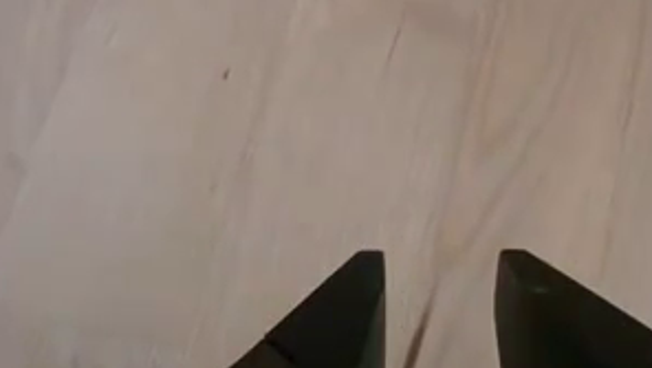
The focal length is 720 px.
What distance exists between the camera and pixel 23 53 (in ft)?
0.561

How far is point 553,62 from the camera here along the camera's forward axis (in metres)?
0.187

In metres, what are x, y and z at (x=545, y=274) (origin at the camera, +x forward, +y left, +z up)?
(0.094, -0.029, -0.012)

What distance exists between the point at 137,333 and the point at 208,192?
35mm

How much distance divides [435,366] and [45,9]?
0.411 feet

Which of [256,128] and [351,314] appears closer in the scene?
[351,314]

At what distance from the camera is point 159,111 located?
0.563ft

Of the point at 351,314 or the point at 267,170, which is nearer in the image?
the point at 351,314

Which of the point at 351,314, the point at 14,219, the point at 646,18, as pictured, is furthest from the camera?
the point at 646,18

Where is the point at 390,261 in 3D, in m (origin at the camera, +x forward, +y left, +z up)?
(0.170, -0.016, -0.018)

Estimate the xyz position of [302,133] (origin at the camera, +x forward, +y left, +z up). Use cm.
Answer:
(17.4, 0.5, 1.2)

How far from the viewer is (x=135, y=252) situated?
6.47 inches

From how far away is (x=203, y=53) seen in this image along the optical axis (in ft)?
0.577

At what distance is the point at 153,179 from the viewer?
0.168 m

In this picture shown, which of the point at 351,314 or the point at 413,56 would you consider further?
the point at 413,56

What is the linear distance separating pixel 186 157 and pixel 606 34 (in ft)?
0.384

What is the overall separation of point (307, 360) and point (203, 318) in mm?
95

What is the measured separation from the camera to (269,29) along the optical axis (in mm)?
179

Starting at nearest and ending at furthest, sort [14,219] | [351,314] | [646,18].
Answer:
[351,314] < [14,219] < [646,18]

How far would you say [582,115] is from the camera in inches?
7.25

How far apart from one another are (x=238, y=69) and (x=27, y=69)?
0.049m

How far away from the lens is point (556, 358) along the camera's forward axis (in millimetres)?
76
